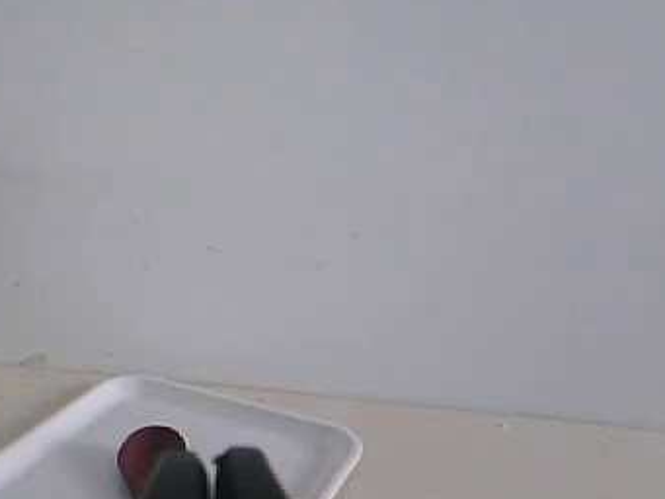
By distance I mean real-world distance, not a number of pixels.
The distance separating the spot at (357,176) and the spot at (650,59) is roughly 7.5 in.
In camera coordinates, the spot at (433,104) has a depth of 25.0 in.
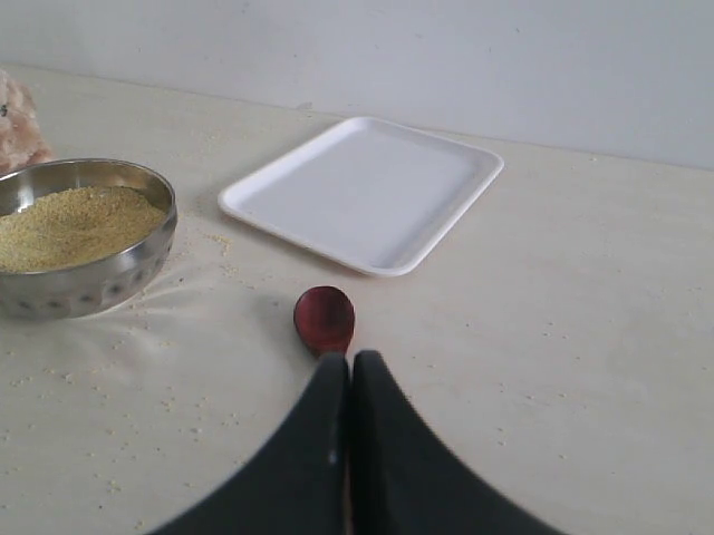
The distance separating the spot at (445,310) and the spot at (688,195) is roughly 13.6 in.
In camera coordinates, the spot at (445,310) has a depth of 16.0 in.
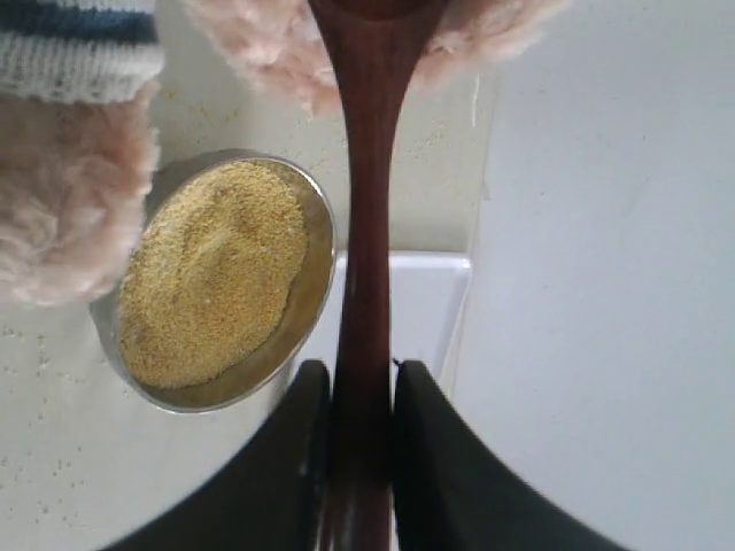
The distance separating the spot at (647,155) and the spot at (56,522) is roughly 20.3 in.
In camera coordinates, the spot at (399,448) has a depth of 3.9 in.
